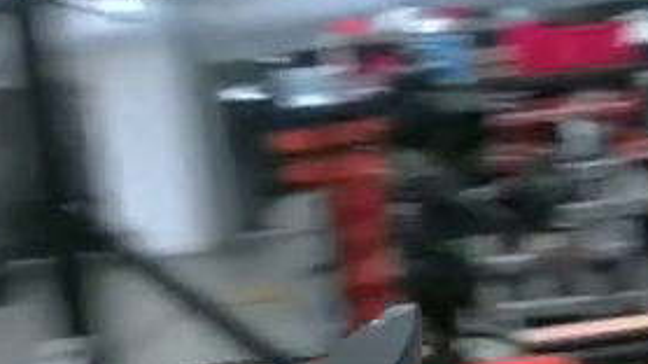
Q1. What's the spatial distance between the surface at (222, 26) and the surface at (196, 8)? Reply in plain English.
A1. The distance separating the surface at (222, 26) and the surface at (196, 8) is roughly 0.7 feet.

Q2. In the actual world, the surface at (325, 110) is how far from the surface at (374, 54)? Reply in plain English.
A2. Measured point to point, the surface at (325, 110) and the surface at (374, 54) are 1.6 feet apart.

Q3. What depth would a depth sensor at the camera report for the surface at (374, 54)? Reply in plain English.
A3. Measured from the camera, the surface at (374, 54) is 10.0 feet away.

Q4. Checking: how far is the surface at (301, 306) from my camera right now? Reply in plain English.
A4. The depth of the surface at (301, 306) is 9.8 feet.

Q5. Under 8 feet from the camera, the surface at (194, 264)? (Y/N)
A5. N

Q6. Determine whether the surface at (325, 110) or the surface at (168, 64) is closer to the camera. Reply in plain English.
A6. Looking at the surface at (325, 110) and the surface at (168, 64), what sits nearer the lens is the surface at (325, 110).

